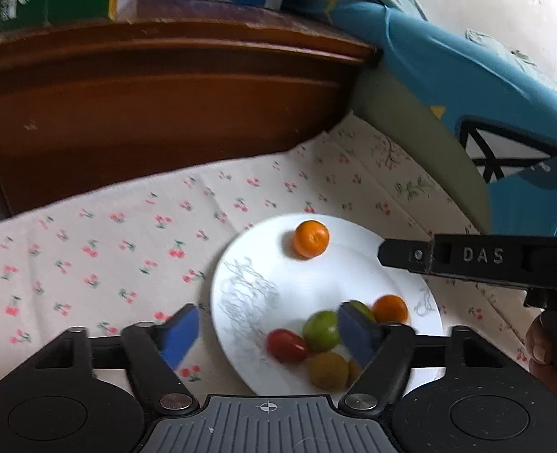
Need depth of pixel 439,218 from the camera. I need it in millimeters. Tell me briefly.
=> Measured from the camera, pixel 439,218 is 305 mm away.
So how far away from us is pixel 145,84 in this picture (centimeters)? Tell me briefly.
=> From where the picture was taken, pixel 145,84 is about 27.3 cm away.
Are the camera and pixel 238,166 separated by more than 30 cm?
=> Yes.
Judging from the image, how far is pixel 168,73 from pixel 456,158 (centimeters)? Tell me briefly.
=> Pixel 456,158 lies at a distance from pixel 168,73 of about 30.4 cm.
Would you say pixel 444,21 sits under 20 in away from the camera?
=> No.
